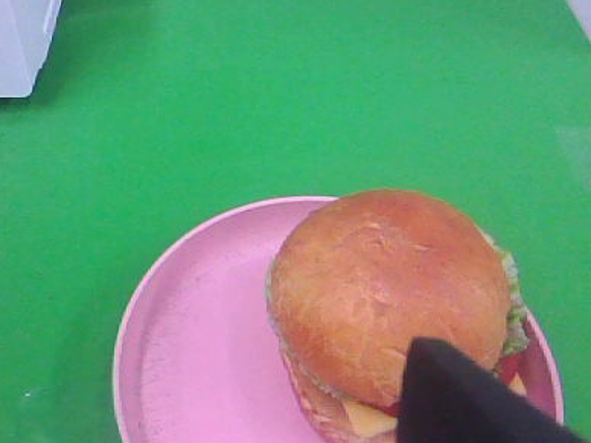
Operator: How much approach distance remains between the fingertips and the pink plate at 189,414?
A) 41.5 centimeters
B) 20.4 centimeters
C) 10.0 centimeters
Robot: B
